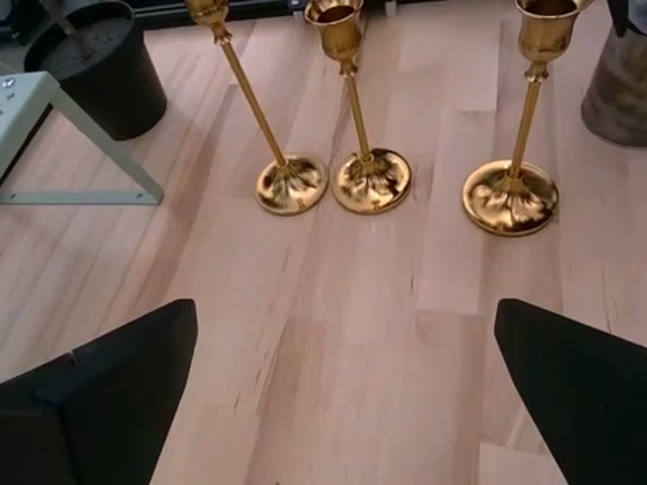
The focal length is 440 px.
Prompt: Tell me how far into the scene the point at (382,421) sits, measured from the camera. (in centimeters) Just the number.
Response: 27.6

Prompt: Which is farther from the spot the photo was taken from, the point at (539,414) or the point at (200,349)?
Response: point at (200,349)

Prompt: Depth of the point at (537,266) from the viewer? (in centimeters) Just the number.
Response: 30.5

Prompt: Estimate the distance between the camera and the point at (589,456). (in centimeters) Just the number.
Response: 7.8

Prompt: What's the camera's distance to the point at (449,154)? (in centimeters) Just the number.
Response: 37.0

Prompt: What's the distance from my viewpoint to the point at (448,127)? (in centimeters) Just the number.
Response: 38.5

